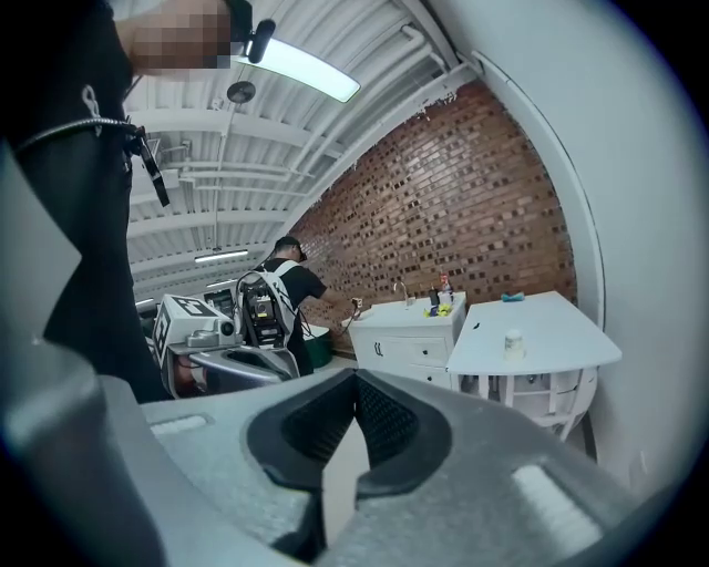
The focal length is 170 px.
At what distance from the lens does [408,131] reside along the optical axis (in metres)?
1.195

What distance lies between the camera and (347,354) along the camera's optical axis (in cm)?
243.0

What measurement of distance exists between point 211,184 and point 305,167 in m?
1.240

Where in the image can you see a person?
(284, 290)

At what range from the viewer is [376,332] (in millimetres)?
1319

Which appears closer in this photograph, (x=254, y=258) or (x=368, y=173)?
(x=368, y=173)

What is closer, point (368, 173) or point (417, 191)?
point (417, 191)

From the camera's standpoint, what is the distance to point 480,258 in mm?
1081

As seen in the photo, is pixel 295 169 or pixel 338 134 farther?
pixel 295 169

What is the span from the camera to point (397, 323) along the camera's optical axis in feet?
3.760

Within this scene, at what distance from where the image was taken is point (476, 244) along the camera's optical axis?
42.44 inches

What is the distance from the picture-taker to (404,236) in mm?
1480

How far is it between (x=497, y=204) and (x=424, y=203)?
575 mm

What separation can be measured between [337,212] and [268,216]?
1.567 metres

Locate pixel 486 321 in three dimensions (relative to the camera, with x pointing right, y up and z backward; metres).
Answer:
(0.682, -0.204, -0.734)

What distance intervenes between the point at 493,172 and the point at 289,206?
10.061ft

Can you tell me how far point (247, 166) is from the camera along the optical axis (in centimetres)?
149.1

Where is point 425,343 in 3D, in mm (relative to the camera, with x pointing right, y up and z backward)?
(463, -405, -1028)
